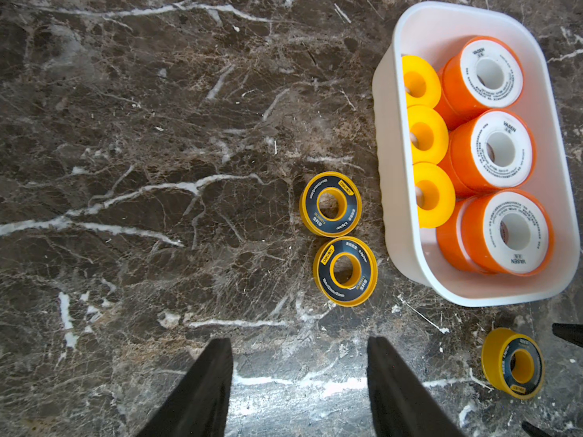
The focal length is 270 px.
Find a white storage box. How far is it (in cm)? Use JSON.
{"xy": [436, 28], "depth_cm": 26.0}
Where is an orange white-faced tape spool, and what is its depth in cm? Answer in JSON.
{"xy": [480, 77], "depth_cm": 27.6}
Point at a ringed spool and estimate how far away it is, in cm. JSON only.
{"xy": [512, 357], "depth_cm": 26.1}
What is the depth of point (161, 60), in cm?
24.3
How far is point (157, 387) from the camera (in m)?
0.205
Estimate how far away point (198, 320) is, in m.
0.218
